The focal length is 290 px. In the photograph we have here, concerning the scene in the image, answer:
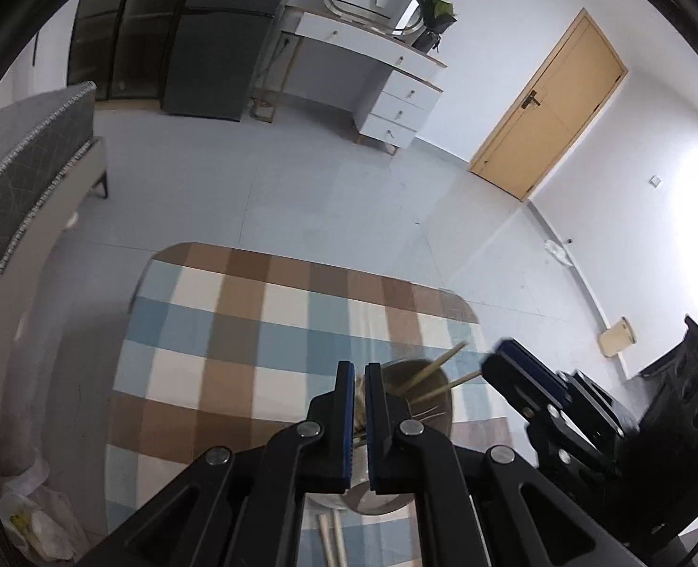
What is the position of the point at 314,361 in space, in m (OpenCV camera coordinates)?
(-0.044, 0.100, 0.361)

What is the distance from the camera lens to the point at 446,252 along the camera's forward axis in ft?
4.385

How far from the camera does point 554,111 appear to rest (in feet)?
5.927

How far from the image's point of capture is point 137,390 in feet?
0.804

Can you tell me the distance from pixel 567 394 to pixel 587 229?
2.884 metres

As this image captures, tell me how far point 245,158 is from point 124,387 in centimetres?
118.0

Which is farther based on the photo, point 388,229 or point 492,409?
point 388,229

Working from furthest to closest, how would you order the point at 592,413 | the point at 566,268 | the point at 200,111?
the point at 566,268 → the point at 200,111 → the point at 592,413

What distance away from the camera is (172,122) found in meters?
1.161

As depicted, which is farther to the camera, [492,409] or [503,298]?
[503,298]

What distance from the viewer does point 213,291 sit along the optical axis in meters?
0.362

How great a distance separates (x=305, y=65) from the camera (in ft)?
5.114

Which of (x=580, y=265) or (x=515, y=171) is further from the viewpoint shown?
(x=515, y=171)

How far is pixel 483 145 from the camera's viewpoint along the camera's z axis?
86.26 inches

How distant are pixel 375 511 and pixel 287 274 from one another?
0.337 m

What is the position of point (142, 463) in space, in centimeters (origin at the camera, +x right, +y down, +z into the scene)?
(-21.7, 18.1, 20.1)

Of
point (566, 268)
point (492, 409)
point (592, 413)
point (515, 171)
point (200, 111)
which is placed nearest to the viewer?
point (592, 413)

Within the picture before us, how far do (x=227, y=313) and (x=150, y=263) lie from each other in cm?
14.2

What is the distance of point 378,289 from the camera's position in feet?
1.586

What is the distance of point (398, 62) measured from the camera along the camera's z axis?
3.995ft

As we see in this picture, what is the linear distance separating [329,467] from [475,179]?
273.8cm

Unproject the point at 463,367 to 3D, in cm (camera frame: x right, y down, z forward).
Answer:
(19.5, 14.0, 45.2)

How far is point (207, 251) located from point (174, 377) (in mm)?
194
